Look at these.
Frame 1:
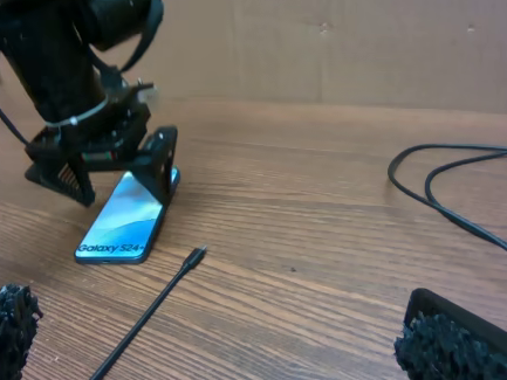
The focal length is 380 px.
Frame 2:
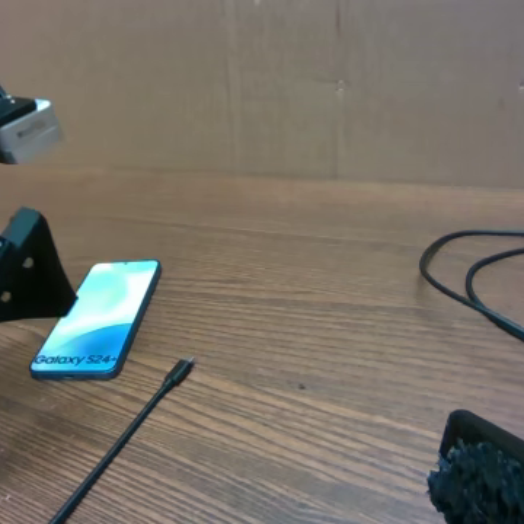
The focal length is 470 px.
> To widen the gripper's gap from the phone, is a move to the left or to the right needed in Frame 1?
Right
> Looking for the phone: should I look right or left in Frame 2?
Left
